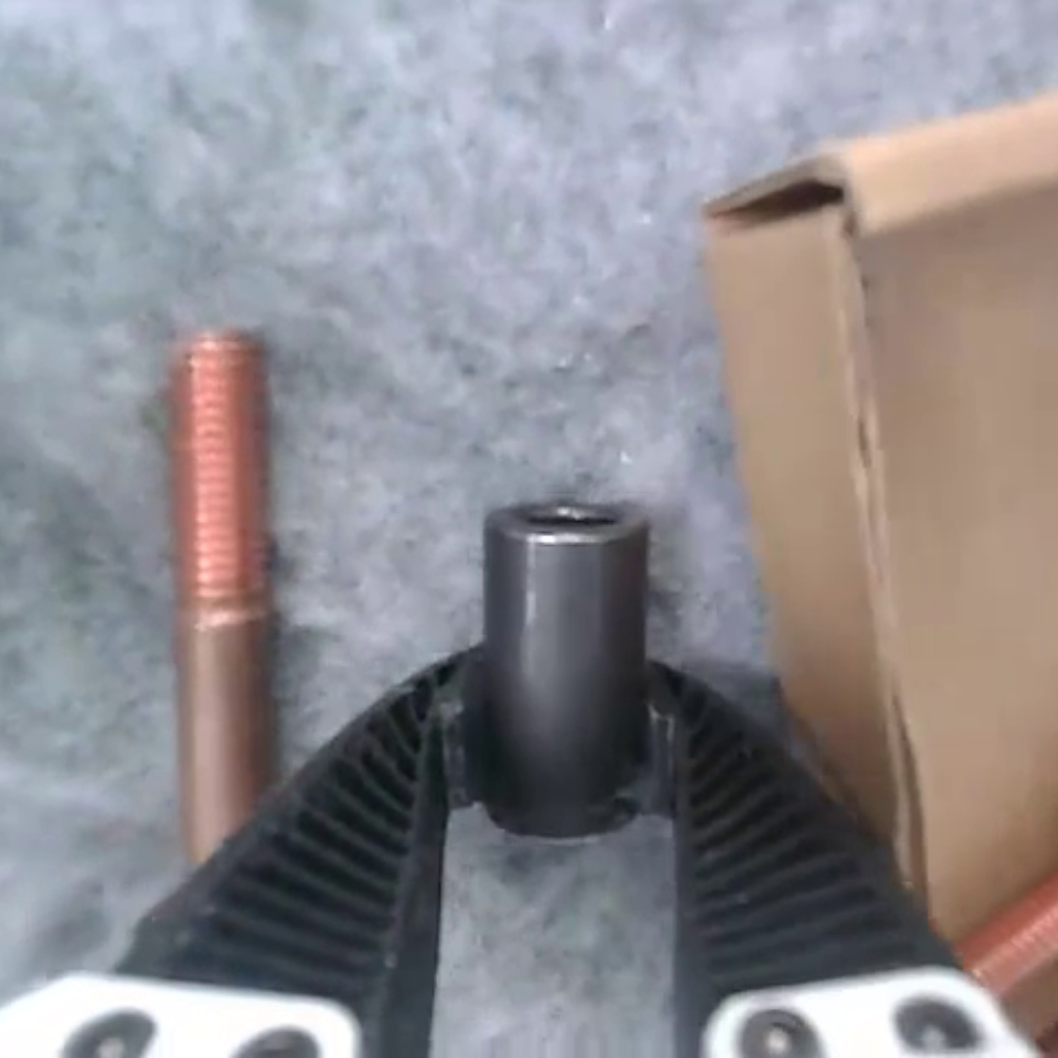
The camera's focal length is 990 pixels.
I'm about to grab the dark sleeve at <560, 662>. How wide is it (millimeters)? 22
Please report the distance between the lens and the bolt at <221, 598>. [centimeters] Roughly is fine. 13
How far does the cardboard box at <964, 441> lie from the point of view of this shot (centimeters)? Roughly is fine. 15
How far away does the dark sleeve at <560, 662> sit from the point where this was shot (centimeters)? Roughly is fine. 11
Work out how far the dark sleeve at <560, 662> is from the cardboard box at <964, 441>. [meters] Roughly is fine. 0.07
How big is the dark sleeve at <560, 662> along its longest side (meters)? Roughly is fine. 0.04
